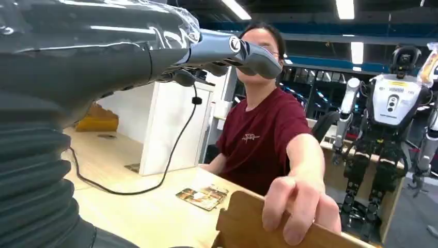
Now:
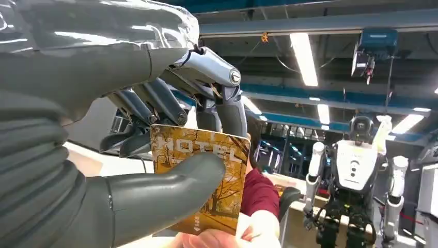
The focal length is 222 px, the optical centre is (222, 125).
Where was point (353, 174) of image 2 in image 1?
[390, 109]
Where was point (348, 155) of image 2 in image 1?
[388, 89]
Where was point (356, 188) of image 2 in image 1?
[392, 123]
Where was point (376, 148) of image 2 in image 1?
[421, 80]
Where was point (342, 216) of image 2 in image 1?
[373, 154]
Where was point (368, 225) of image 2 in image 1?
[400, 160]
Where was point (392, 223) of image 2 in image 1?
[427, 156]
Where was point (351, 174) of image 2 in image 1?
[388, 109]
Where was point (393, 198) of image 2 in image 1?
[434, 131]
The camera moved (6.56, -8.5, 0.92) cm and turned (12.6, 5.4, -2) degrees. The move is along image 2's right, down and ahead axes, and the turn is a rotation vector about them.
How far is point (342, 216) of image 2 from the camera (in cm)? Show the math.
In image 1: (373, 154)
Lens distortion: small
With the camera's turn undone = (373, 154) rotated by (-12.6, -5.4, 2) degrees = (349, 208)
Disparity in y = 208 - 216 = -8 px, too small to triangulate
Depth ~ 171.8 cm
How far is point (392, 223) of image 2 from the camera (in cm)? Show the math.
In image 1: (427, 156)
Lens distortion: small
With the camera's turn undone = (427, 156) rotated by (-12.6, -5.4, 2) degrees = (399, 210)
Disparity in y = 210 - 223 = -13 px
Pixels from centre = 210 - 125 = 85 px
Depth = (focal length * move down - pixels from centre * move ahead) / disparity = (222 * (-8.5) - 85 * 0.92) / (-13) = (-1887 - 78.2) / (-13) = -1965.2 / (-13) = 151.2 cm
